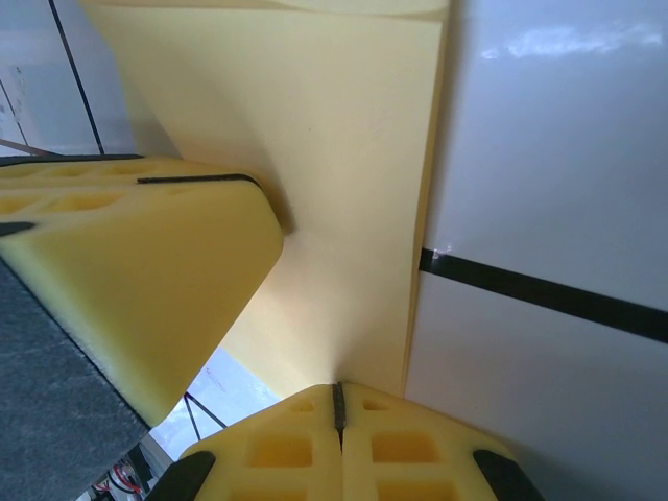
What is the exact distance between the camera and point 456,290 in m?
0.062

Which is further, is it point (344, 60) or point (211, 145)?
point (211, 145)

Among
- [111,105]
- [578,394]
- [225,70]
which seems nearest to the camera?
[578,394]

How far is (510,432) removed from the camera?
65 mm

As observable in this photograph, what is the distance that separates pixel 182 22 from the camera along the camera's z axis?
3.12 inches

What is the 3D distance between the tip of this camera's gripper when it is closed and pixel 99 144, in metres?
0.115

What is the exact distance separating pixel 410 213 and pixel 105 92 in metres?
0.102

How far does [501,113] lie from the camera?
0.047 m

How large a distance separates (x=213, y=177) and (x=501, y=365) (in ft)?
0.197

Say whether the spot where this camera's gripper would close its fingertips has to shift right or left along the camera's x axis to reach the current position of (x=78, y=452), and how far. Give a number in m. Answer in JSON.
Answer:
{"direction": "left", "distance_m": 0.040}

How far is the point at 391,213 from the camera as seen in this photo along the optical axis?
64mm

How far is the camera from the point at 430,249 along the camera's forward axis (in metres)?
0.062

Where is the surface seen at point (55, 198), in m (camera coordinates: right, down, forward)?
(-0.044, -0.009, 0.064)

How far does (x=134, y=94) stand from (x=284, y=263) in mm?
61

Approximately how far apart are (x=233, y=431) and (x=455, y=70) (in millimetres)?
64

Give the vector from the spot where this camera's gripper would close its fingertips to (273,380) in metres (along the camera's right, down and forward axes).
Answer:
(-0.019, 0.001, 0.024)

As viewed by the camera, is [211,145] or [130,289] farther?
[211,145]

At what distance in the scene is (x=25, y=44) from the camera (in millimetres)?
145

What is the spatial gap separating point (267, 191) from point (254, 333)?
0.152 feet

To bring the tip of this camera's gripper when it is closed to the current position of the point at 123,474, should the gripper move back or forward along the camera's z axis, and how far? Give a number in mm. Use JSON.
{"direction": "forward", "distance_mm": 274}

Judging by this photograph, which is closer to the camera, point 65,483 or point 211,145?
point 65,483

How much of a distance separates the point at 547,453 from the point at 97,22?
0.131 m

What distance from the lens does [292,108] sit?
69 millimetres

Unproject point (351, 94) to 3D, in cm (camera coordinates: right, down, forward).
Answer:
(0.3, -2.3, 6.0)

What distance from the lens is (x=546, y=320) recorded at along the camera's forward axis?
0.054 metres

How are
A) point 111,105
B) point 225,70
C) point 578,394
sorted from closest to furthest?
point 578,394 < point 225,70 < point 111,105

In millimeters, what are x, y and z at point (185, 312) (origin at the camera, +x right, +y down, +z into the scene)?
(-23, 9, 64)
